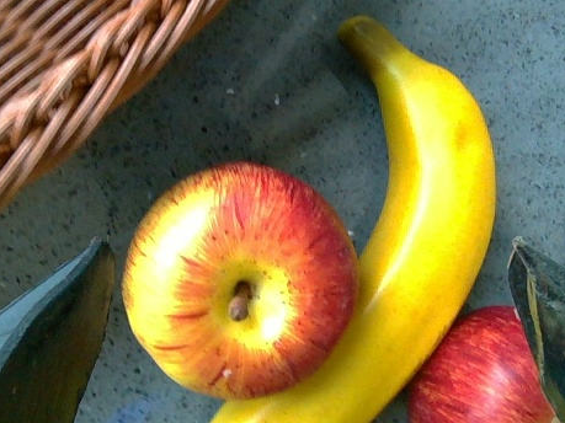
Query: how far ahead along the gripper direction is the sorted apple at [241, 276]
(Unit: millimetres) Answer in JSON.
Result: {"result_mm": 28}
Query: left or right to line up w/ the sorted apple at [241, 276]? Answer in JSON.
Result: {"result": "left"}
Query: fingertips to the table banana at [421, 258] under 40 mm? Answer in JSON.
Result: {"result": false}
